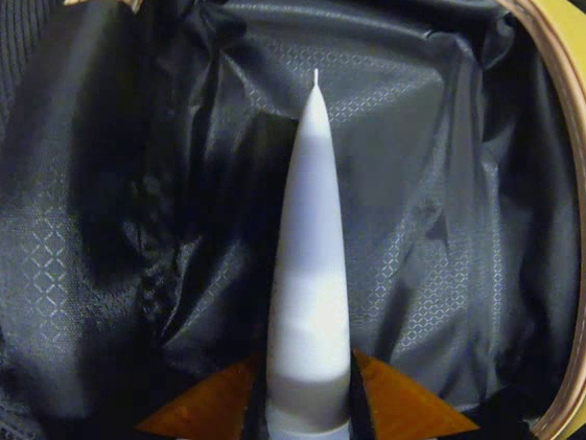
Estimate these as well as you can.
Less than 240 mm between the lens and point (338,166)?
Yes.

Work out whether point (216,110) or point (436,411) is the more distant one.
Point (216,110) lies farther out.

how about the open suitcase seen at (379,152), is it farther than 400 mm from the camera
No.

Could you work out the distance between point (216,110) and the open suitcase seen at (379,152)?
Looks like 79 mm.

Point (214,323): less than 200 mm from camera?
Yes.

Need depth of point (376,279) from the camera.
Looks like 150 mm.

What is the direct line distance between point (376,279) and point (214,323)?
Around 77 mm, point to point.

